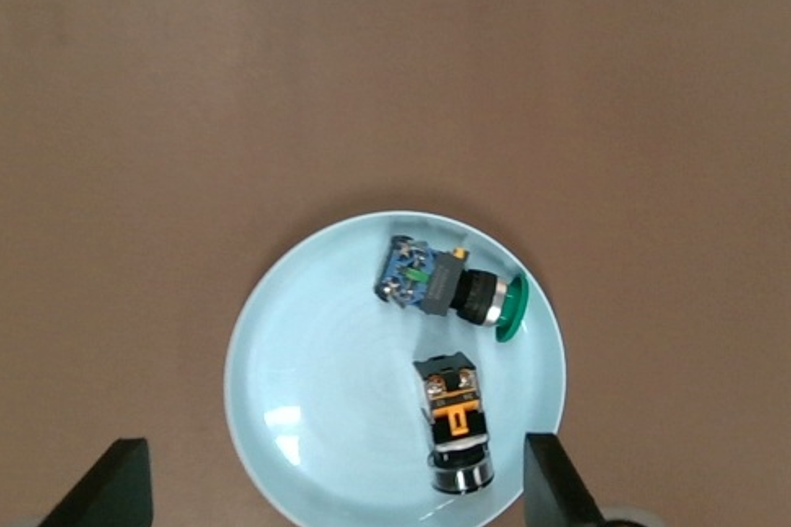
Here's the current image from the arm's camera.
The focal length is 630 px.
**Report the green cap's offset above or below the gripper's aim line in the gripper frame. [inches]**
up 0.3in

**What's the spacing between the jaw tips and the orange switch in inches?**
6.9in

**Distance, please: fingertips to the light blue plate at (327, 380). [inches]**
7.5in

**Exercise: find the lateral displacement from the fingertips to the green cap. [inches]**
right 1.8in

**Teleop check — nudging the hand 20in forward, would it still be short of the green cap?**
no

